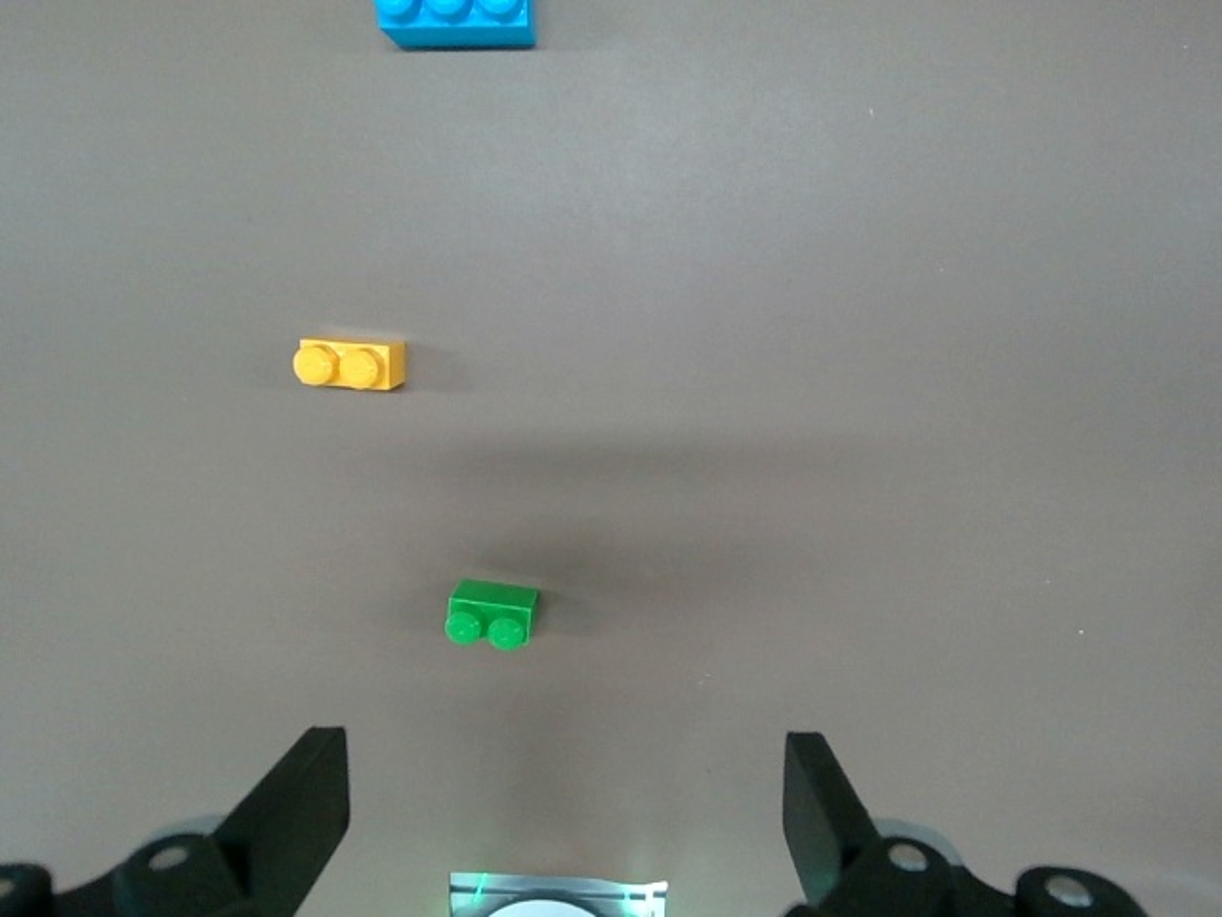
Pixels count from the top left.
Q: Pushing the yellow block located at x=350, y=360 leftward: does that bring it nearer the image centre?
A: no
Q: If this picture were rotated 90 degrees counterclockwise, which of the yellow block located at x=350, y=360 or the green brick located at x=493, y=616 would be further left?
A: the yellow block
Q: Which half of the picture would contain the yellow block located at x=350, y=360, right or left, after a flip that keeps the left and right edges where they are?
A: left
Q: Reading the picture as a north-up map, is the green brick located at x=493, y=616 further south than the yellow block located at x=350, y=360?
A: yes
